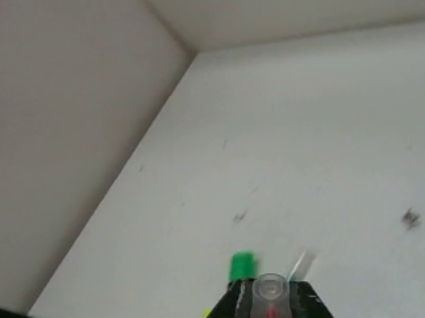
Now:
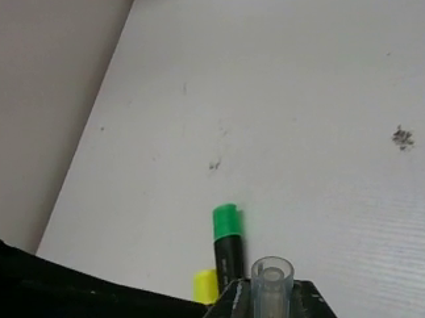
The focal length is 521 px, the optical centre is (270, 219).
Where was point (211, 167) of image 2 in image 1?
[236, 218]
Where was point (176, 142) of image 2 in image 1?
[208, 191]
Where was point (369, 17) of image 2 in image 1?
[396, 114]
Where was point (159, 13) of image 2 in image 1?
[212, 78]
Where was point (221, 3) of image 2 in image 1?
[269, 79]
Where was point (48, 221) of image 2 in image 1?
[72, 243]
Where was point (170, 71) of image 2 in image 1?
[213, 129]
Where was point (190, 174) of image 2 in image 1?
[215, 221]
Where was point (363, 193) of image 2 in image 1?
[369, 261]
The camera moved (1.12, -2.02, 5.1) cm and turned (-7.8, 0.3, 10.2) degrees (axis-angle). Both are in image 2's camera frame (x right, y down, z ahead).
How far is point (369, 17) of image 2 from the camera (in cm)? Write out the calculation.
In image 1: (396, 114)
Lens distortion: small
Without the rotation = (396, 114) rotated by (7.8, -0.3, -10.2) degrees = (370, 17)
Disparity in x = 370 - 369 = 1 px, too small to triangulate
Depth by eye ≈ 45.7 cm
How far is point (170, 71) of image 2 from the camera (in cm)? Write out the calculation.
In image 1: (213, 129)
Lens distortion: small
Without the rotation = (213, 129) rotated by (7.8, -0.3, -10.2) degrees = (186, 66)
Disparity in x = 186 - 170 = 16 px
Pixels from centre = 186 - 270 = -84 px
Depth = (focal length × move right - pixels from centre × move ahead) / disparity = (521 × 1.12 - (-84) × 5.1) / 16 = (583.52 - (-428.4)) / 16 = 1011.92 / 16 = 63.2 cm
